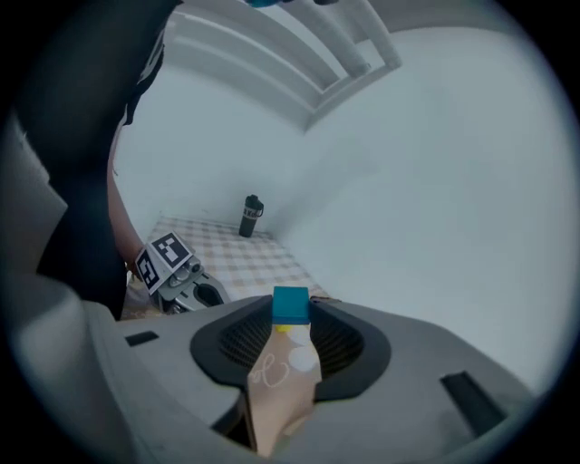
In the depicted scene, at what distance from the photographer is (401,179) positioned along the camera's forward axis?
0.355 meters

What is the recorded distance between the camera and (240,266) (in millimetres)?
456

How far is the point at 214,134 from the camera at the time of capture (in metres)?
0.538

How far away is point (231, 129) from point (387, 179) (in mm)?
737

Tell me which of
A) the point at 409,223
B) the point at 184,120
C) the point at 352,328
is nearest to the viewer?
the point at 352,328

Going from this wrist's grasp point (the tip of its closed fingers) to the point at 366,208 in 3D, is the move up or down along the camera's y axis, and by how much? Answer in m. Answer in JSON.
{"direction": "up", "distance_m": 0.122}

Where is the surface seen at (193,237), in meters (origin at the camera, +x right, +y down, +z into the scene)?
(-0.402, 0.039, 0.490)

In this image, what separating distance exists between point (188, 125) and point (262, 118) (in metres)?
0.381

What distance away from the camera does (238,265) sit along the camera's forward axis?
18.12 inches

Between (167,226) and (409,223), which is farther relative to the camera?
(167,226)

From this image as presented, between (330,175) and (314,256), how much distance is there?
0.370 meters

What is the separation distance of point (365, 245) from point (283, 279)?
1.038 feet

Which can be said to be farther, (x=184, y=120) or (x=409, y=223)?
(x=184, y=120)

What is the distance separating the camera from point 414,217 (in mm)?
321

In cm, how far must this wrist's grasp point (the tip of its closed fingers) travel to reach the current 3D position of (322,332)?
4.4

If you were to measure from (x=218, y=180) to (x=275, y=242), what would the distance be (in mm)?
456

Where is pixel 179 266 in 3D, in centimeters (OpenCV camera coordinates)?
(-18.8, 6.5, 18.8)

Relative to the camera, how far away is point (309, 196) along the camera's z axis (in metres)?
0.658

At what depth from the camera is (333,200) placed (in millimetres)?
550

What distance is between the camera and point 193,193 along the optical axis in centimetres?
59.7

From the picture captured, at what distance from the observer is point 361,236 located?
1.454ft

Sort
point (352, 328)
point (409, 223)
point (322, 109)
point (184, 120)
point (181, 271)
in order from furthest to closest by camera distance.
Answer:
1. point (322, 109)
2. point (184, 120)
3. point (409, 223)
4. point (181, 271)
5. point (352, 328)

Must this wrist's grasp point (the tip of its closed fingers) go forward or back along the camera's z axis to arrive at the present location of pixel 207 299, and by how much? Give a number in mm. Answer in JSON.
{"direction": "forward", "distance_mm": 112}

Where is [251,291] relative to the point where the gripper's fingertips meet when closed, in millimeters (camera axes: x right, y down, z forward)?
(-109, 132, 264)

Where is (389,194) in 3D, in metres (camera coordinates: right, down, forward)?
(0.323, -0.112, 0.385)

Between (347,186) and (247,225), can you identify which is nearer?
(347,186)

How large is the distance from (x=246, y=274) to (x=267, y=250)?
0.733 ft
